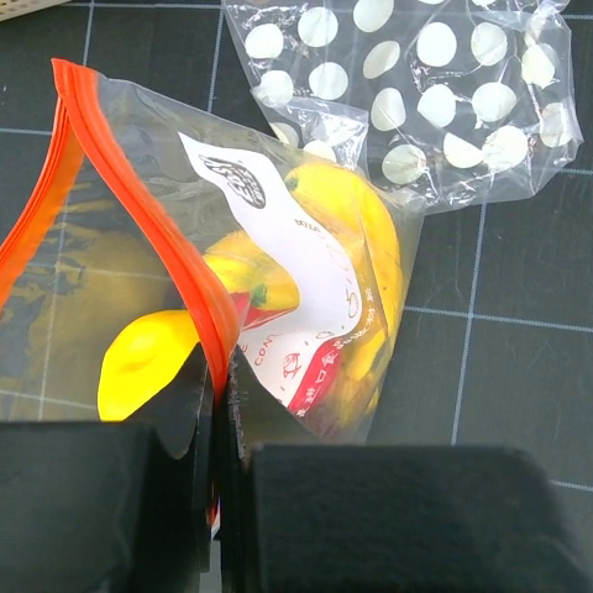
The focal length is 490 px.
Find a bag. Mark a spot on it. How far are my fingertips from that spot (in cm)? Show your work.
Where the fingertips would meet: at (216, 354), depth ≈ 14.9 cm
Bag: at (461, 83), depth ≈ 33.2 cm
Forward = object depth - fingertip depth = 33.2 - 14.9 = 18.3 cm
Right of the fingertips ≈ 16.6 cm
Down from the fingertips ≈ -16.5 cm
Straight-line distance = √(forward² + right² + down²) = √(18.3² + 16.6² + (-16.5)²) = 29.7 cm
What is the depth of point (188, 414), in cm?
9.0
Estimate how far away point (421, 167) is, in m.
0.332
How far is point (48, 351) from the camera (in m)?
0.391
